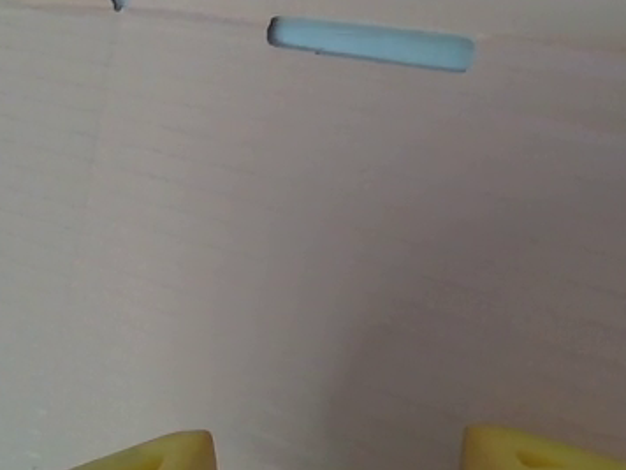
Could you work out the distance between pixel (296, 440) and pixel (401, 203)? (in inches) Leave out the unit. Answer: 1.5
Can you tell how far pixel (401, 203) is from the camera? (in inches) Leave out the unit. Answer: 3.7
Guess how far the pink card at (343, 238) is from the lens. (in inches) Leave out the unit. Answer: 3.8
Does the gap between the lens and pixel (240, 259) exceed 9 in? Answer: no
